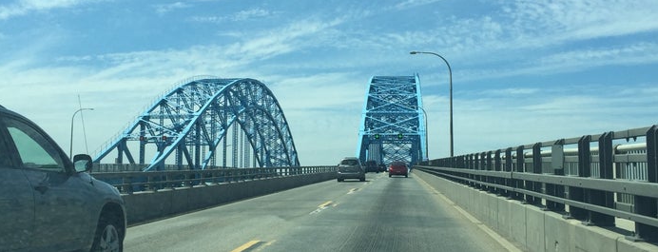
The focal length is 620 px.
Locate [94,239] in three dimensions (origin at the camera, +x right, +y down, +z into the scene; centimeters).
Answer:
(-251, 121, 662)

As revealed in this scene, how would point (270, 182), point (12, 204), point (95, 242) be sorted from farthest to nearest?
point (270, 182) → point (95, 242) → point (12, 204)

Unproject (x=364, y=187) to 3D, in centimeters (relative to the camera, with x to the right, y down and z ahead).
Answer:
(192, 333, 3328)

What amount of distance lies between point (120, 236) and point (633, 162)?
237 inches

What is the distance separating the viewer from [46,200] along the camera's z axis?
5565mm

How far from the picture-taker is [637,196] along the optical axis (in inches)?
217

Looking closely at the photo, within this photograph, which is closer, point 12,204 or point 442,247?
point 12,204

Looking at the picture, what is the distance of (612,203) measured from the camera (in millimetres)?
6561

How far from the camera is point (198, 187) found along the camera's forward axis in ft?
64.2

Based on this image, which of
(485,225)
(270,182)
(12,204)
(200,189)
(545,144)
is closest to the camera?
(12,204)

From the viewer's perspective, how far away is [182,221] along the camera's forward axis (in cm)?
1470

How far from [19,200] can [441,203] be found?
661 inches

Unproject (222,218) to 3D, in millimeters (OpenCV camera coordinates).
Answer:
(-2629, 2287, 15340)

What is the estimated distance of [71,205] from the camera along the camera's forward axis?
6049 mm

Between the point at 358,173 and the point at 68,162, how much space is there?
39.2 m

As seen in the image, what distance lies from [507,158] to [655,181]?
6912 mm

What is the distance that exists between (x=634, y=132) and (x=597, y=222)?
4.50 ft

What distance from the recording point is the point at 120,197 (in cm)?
738

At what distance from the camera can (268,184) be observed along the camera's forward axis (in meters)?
30.3

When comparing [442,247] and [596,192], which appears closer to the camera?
[596,192]

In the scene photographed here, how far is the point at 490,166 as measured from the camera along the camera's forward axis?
14638 mm

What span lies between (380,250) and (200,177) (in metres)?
13.4

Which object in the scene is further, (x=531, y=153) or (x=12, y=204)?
(x=531, y=153)
